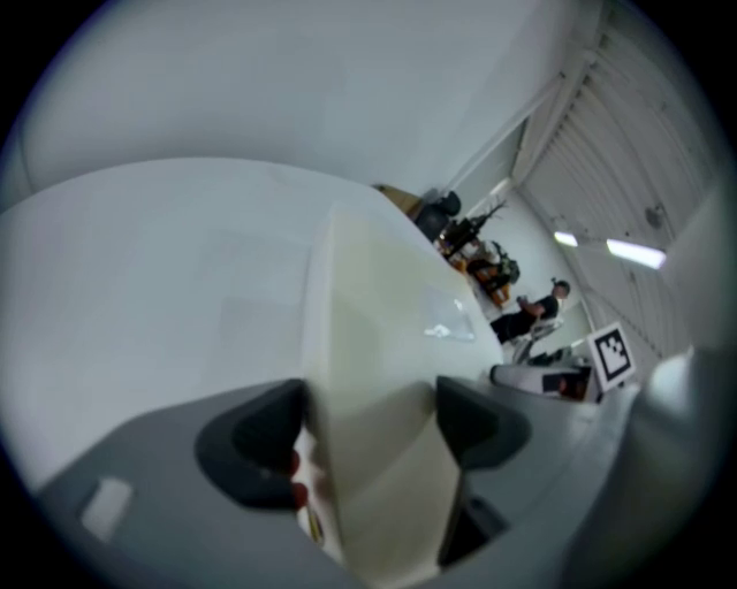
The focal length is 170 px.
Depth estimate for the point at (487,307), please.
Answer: 3.740 meters.
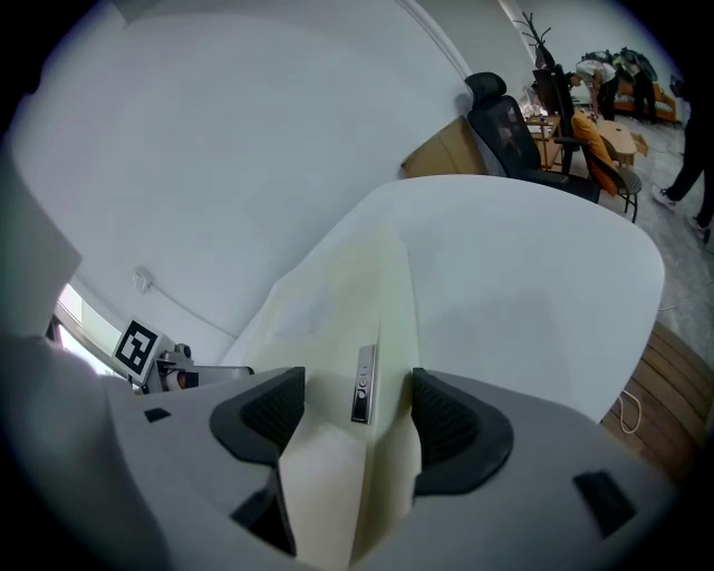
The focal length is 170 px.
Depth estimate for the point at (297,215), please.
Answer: 0.561 meters.
